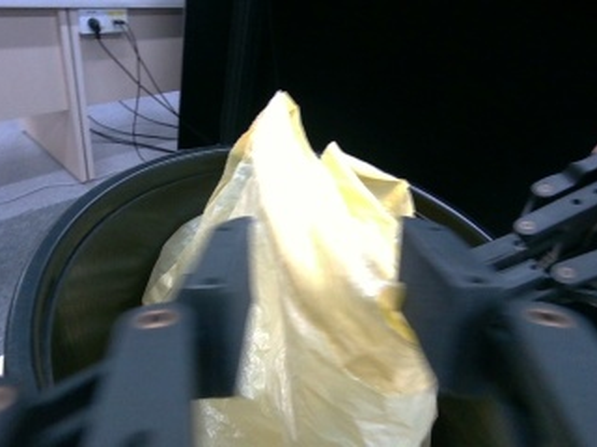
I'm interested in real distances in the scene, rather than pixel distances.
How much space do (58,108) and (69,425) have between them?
168.5 centimetres

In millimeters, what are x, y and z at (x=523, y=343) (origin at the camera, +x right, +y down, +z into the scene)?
(34, 18, 61)

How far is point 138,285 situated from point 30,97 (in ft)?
4.790

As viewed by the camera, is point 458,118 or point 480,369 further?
point 458,118

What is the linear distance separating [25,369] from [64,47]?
1549mm

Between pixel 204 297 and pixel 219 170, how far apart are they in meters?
0.200

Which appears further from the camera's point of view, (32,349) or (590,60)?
(590,60)

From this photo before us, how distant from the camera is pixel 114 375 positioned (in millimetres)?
55

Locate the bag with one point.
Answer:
(310, 187)

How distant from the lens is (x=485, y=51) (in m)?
0.956

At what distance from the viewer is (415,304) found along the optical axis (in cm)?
9.4

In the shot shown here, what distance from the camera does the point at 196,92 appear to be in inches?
60.06

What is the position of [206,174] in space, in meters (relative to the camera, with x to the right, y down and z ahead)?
(-0.059, -0.032, 0.259)

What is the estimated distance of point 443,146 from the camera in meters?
1.089

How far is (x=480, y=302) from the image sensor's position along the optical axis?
0.073m

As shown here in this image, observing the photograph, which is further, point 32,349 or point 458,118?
point 458,118

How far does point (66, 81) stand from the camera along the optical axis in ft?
4.629

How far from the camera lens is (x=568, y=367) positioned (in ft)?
0.178
